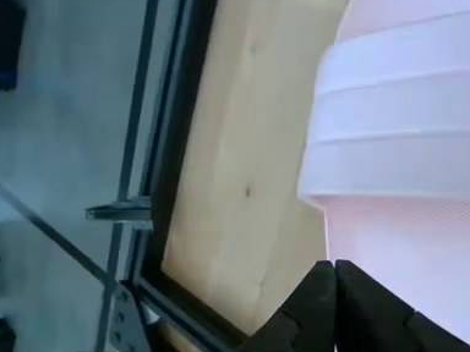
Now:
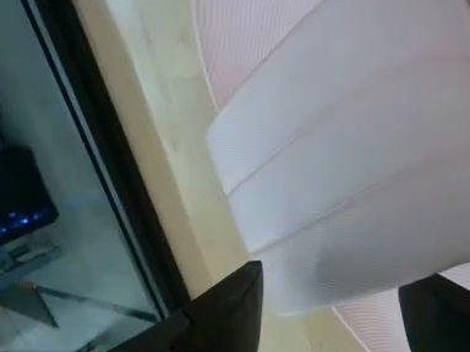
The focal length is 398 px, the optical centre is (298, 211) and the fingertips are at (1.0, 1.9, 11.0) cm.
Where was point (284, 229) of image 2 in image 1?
[345, 134]
